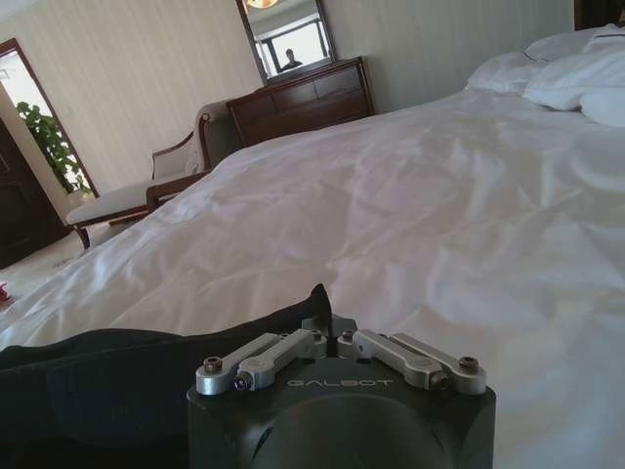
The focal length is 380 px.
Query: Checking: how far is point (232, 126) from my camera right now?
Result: 3516 mm.
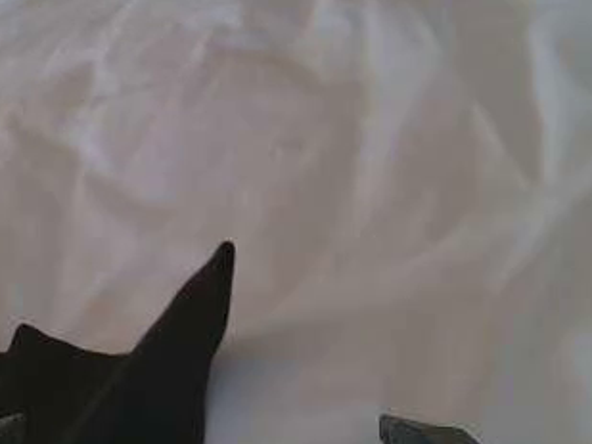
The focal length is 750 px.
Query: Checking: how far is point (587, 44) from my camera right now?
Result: 402 mm.
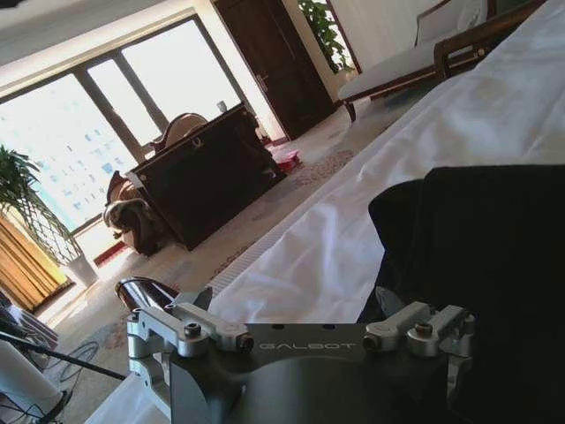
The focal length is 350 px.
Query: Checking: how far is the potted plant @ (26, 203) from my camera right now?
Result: 3597 mm.
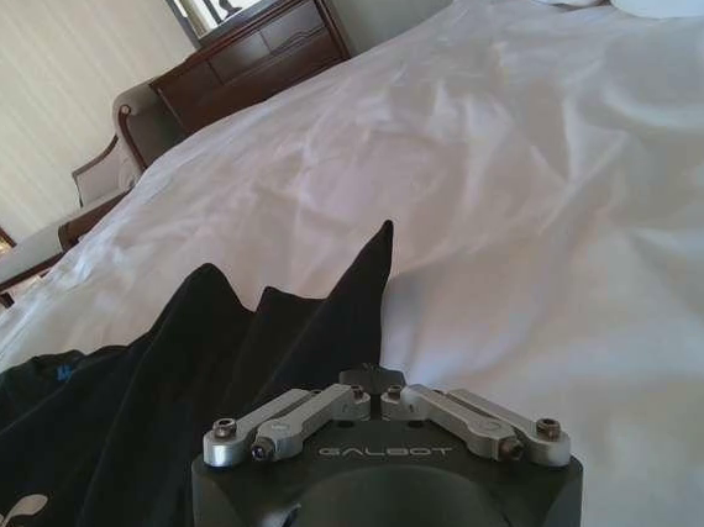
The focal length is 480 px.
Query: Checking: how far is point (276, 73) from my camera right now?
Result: 2855 mm.
